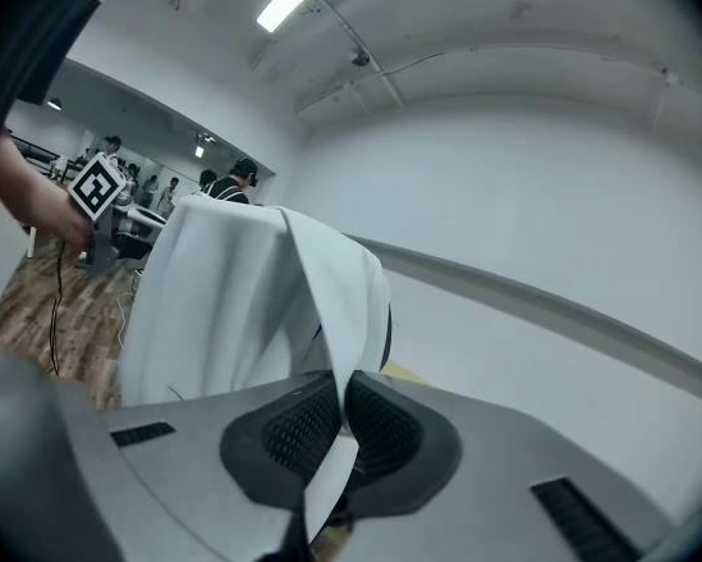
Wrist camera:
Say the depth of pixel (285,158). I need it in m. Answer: 2.724m
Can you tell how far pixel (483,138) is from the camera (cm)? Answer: 104.6cm
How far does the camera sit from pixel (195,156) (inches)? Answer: 167.6in
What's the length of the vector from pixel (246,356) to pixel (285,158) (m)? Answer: 3.450m
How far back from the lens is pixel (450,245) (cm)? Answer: 108.9cm
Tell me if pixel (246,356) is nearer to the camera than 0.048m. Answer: No
